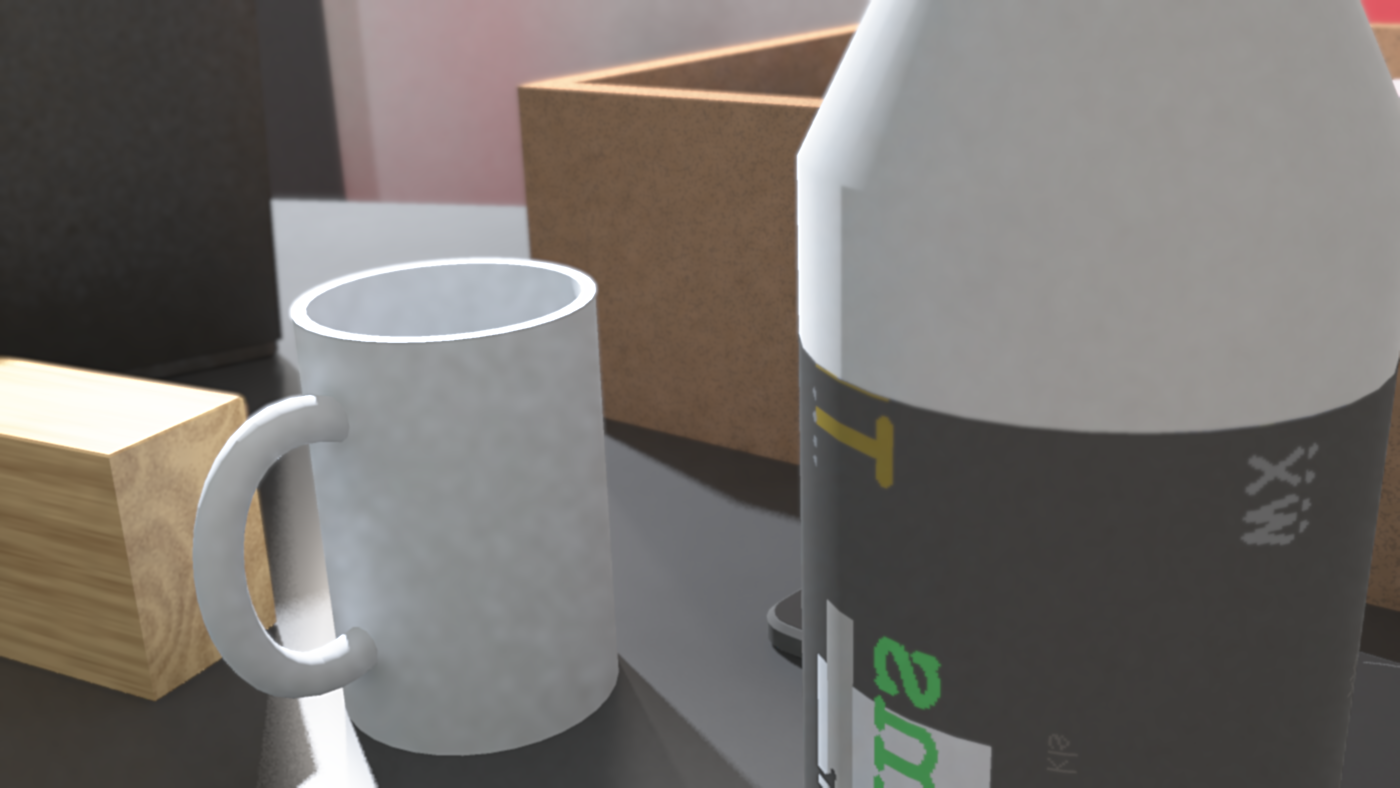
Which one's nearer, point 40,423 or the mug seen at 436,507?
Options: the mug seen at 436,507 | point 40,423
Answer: the mug seen at 436,507
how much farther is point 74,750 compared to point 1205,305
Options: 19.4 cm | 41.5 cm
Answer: 19.4 cm
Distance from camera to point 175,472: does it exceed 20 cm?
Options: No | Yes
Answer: Yes
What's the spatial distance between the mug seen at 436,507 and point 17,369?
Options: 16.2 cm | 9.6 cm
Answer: 16.2 cm
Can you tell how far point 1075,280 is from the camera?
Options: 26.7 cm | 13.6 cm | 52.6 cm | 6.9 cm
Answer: 13.6 cm
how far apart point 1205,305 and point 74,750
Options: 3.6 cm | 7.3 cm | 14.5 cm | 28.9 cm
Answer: 28.9 cm
